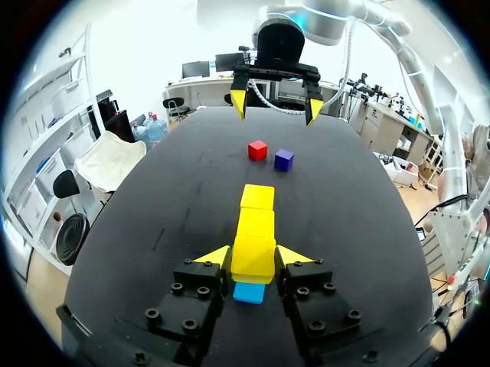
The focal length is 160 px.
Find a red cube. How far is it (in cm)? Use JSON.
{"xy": [257, 148], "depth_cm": 33.7}
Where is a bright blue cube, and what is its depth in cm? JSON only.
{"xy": [247, 292], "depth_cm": 14.0}
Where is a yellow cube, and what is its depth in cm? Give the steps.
Pixel: (257, 196)
Endpoints: (242, 195), (273, 198)
Apparent span = sqrt((273 - 242)**2 + (198 - 195)**2) = 31 px
Real span ~ 3.0 cm
Distance from the camera = focal length * real span / apparent span = 160 * 3.0 / 31 = 15.5 cm
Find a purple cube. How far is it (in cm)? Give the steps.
Pixel: (283, 162)
Endpoints: (281, 170), (285, 149)
Apparent span = sqrt((285 - 281)**2 + (170 - 149)**2) = 21 px
Real span ~ 4.4 cm
Distance from the camera = focal length * real span / apparent span = 160 * 4.4 / 21 = 33.5 cm
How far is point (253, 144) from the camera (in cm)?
34.9
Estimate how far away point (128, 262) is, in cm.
17.2
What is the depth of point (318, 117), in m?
0.601
